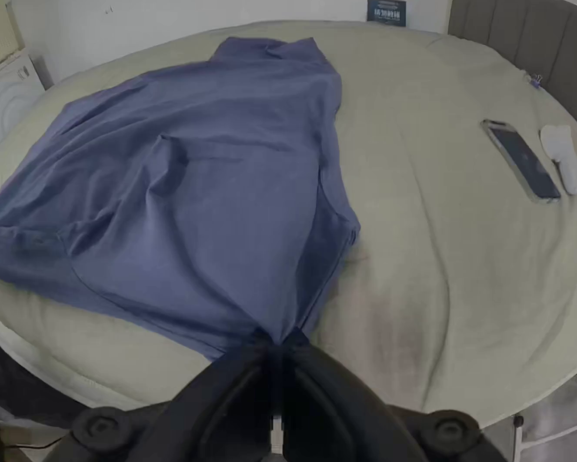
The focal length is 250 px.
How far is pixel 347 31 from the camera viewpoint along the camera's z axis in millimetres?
553

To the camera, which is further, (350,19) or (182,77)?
(350,19)

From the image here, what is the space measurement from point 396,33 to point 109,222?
2.867 ft

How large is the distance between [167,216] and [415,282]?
199 millimetres

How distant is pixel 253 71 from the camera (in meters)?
0.325

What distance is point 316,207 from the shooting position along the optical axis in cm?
18.8

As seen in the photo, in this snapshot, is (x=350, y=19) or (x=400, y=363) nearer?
(x=400, y=363)

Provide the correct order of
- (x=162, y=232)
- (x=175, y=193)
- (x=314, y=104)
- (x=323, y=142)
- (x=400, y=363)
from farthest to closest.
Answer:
1. (x=314, y=104)
2. (x=323, y=142)
3. (x=175, y=193)
4. (x=162, y=232)
5. (x=400, y=363)

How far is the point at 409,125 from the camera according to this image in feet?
0.824

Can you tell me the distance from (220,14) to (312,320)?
1204 mm

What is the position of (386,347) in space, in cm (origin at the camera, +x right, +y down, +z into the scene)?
(6.0, 7.2, 13.5)

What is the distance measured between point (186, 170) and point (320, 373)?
0.218 m

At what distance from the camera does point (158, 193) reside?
0.206 metres

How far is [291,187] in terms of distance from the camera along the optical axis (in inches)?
7.87

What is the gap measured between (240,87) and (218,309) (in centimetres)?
28.3

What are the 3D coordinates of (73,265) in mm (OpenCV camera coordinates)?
(-205, 35, 176)

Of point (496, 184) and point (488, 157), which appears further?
point (488, 157)

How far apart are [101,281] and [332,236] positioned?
193 millimetres

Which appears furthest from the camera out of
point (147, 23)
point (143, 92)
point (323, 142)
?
point (147, 23)

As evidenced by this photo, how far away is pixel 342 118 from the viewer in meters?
0.259

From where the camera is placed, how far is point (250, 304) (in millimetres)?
153

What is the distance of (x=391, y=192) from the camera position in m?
0.197

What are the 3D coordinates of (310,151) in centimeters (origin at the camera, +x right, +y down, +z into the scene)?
(2.1, -7.4, 22.3)
